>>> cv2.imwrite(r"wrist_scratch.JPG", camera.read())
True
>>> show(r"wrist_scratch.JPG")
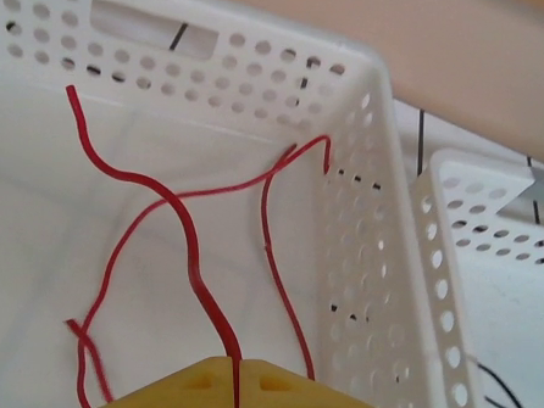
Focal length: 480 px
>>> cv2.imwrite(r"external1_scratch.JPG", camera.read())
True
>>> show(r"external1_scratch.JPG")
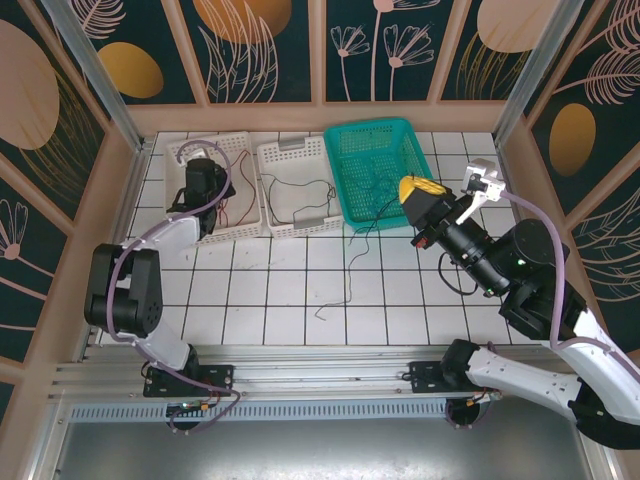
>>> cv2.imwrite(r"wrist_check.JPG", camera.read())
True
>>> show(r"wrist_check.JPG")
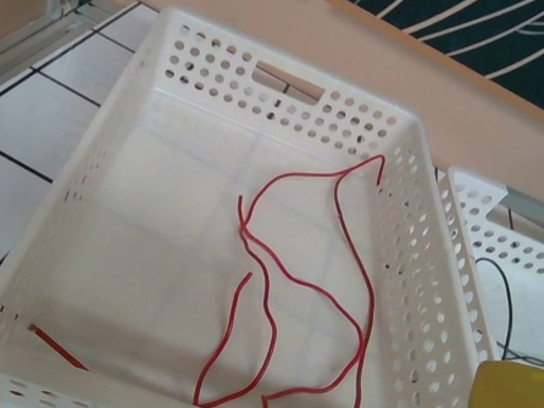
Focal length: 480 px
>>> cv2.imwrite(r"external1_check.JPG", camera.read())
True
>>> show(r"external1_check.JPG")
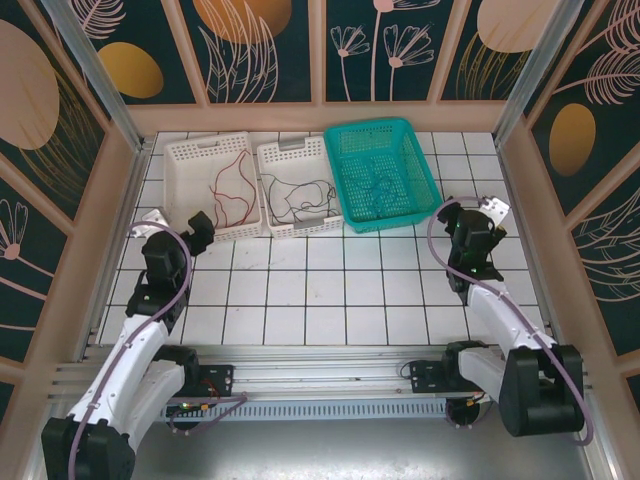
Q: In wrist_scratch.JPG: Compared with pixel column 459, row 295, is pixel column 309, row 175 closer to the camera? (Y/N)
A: N
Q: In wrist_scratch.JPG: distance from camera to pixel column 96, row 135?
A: Its depth is about 27.3 centimeters.
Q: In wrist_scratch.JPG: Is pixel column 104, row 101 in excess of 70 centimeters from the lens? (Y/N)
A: N
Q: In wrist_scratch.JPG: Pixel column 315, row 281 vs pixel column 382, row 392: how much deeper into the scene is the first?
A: Something like 7.0 centimeters.
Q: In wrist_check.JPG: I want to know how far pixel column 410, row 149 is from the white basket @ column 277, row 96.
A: The distance is about 12.9 centimeters.
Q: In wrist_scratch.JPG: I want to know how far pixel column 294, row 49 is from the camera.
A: Roughly 26.6 centimeters from the viewpoint.
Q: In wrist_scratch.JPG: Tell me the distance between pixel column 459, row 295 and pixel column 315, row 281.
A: Just about 9.0 centimeters.
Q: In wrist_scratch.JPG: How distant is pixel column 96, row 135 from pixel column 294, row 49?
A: They're about 12.2 centimeters apart.
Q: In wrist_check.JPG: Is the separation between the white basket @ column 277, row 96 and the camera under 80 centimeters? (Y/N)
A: Y
